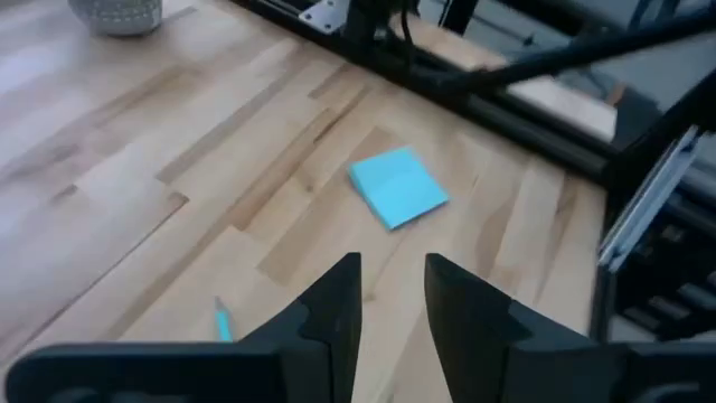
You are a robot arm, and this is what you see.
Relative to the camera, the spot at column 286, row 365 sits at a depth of 3.5 cm.
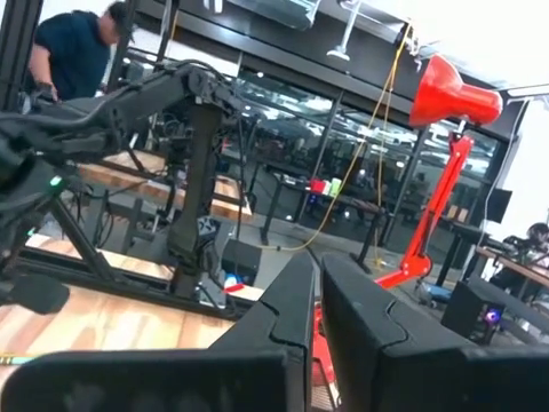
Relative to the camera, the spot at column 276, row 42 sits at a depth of 448.4 cm.
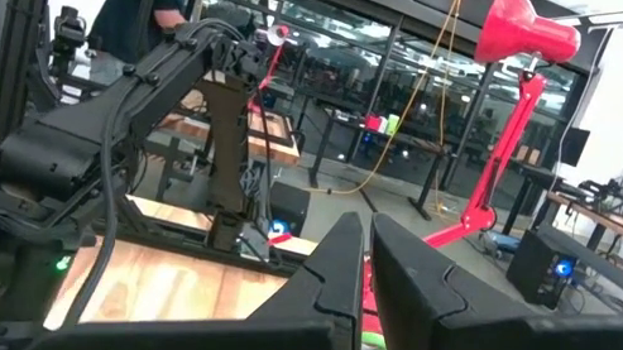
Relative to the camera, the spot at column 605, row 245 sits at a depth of 324.5 cm.
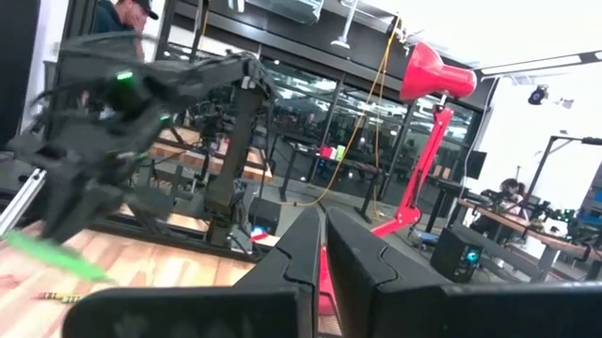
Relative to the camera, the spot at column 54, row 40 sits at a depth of 286.5 cm.
